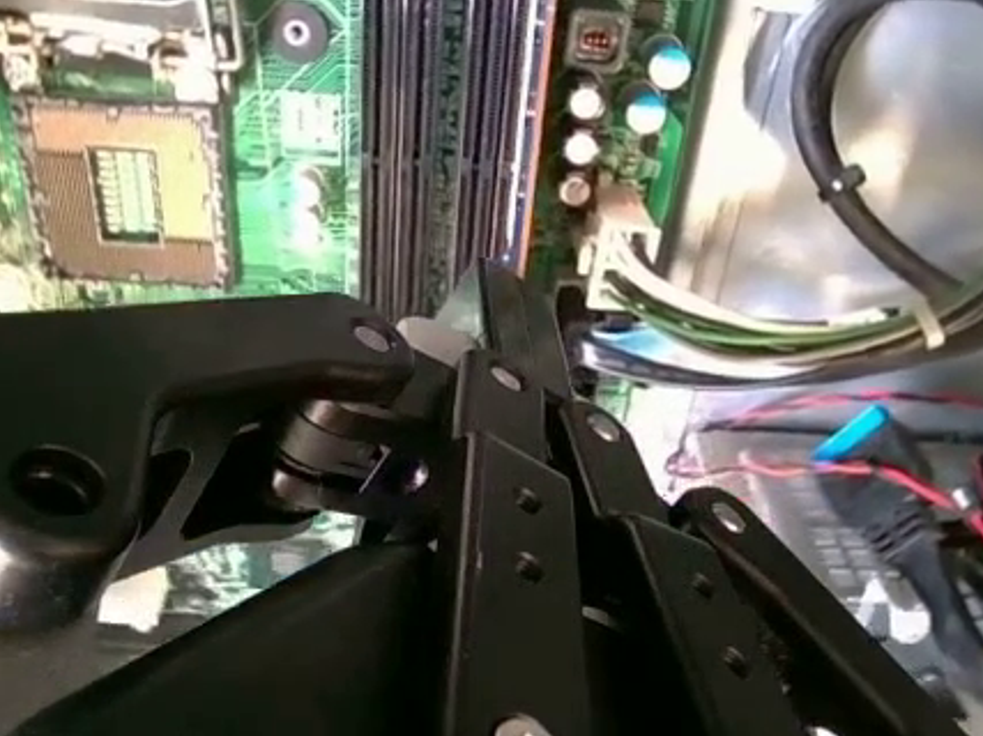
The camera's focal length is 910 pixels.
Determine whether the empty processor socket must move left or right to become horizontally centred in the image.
right
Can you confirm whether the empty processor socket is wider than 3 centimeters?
yes
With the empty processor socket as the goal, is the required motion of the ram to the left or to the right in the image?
left
